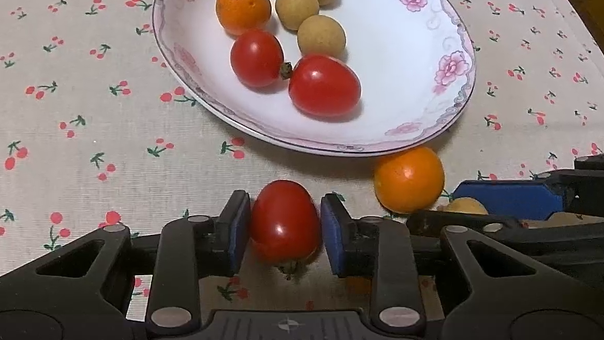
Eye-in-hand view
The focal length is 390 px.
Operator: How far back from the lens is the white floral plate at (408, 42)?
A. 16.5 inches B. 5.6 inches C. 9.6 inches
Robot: C.
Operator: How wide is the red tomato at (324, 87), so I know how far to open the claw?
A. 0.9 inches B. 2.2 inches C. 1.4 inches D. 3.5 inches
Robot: C.
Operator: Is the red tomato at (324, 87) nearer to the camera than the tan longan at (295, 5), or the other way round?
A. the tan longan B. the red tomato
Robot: B.
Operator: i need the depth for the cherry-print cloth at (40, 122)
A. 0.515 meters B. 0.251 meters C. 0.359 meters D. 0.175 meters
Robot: D.
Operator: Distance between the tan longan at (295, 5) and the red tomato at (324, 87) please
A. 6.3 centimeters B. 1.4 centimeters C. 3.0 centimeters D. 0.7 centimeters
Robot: A.
